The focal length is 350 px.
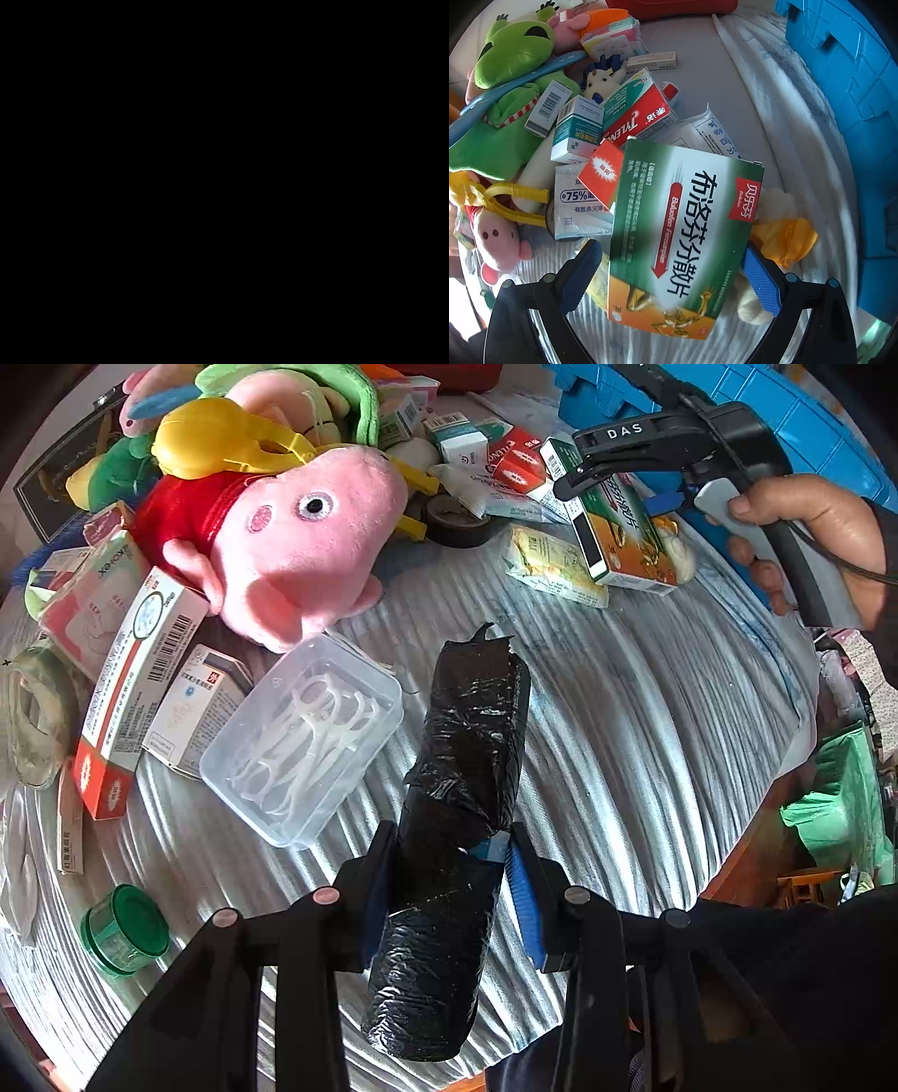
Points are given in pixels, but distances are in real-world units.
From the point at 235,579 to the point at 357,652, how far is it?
0.074 meters

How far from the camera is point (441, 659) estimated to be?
141 mm

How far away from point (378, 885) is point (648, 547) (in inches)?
10.93

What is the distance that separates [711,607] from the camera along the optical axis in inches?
9.57

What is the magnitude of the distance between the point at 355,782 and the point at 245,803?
0.179ft

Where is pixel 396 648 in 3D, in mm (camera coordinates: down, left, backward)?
(-49, 27, -181)

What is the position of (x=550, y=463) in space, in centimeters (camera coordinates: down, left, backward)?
(-21.6, -8.1, -19.6)

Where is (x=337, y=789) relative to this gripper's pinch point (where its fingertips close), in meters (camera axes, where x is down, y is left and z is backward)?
(-0.012, 0.049, -0.020)

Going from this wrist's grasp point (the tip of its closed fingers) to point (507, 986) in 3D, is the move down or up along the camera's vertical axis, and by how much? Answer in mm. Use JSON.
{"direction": "down", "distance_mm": 84}

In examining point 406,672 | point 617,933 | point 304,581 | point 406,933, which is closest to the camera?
point 617,933

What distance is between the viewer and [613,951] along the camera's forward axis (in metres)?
0.055

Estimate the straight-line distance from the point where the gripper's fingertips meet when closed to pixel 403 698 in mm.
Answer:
72

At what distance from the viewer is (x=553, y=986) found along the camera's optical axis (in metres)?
0.133

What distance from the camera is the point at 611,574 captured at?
18.3 cm

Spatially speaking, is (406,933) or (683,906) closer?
(406,933)

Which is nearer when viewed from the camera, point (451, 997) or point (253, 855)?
point (451, 997)

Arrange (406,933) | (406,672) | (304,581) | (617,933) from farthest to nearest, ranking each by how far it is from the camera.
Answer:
1. (406,672)
2. (304,581)
3. (406,933)
4. (617,933)

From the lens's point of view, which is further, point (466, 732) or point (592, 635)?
point (592, 635)

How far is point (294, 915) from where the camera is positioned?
0.067 meters

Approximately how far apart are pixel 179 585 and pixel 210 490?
0.189 ft

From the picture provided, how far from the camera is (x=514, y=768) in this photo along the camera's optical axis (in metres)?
0.119

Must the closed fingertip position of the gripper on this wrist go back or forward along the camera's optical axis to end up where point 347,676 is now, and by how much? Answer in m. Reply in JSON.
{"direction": "forward", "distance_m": 0.032}

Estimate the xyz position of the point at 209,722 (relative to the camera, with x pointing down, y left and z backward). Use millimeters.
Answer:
(-8, 110, -133)

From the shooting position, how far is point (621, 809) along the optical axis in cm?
16.8

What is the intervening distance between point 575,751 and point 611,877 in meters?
0.071

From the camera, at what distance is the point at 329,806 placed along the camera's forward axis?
0.148 metres

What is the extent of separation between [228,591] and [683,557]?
32.1 cm
